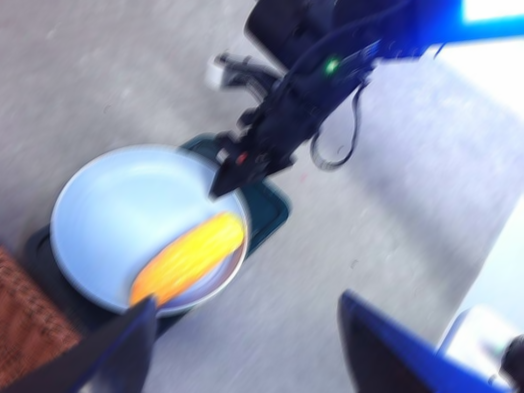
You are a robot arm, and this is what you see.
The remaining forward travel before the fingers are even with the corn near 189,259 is 24.9 centimeters.
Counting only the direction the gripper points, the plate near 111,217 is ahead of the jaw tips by 30.9 centimeters.
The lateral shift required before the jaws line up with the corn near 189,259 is 6.1 centimeters to the left.
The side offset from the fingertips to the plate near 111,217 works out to 15.5 centimeters to the left.
